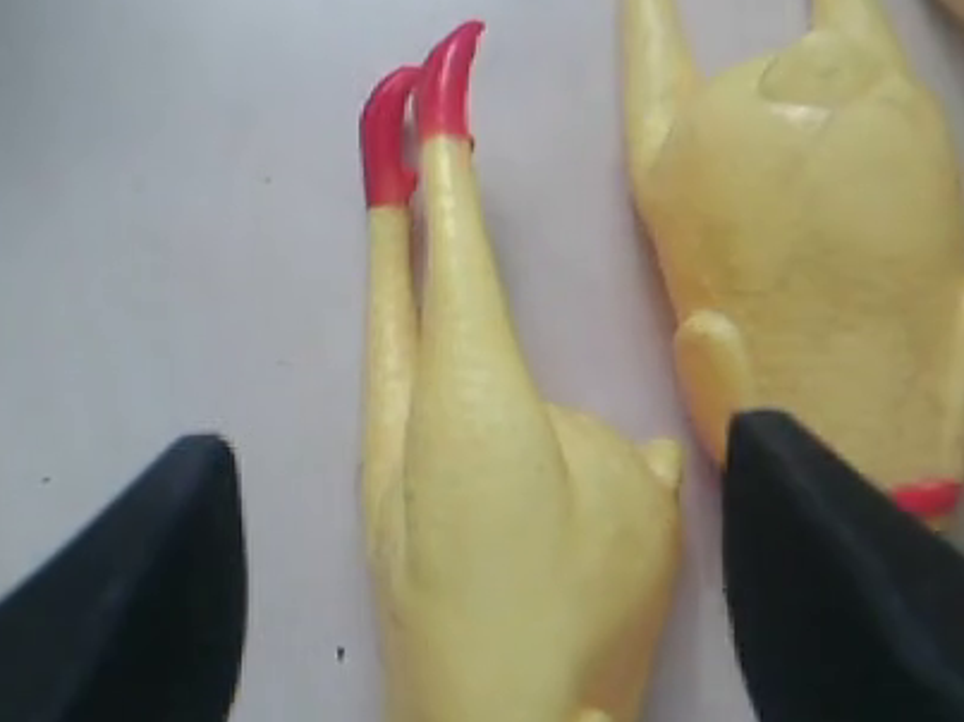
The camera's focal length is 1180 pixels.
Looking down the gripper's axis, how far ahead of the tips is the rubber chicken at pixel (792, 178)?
It's 0.170 meters.
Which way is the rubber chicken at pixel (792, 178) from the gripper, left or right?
Easy: right.
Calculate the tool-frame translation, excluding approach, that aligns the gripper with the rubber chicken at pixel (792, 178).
Shift 0.079 meters to the right and 0.024 meters down.
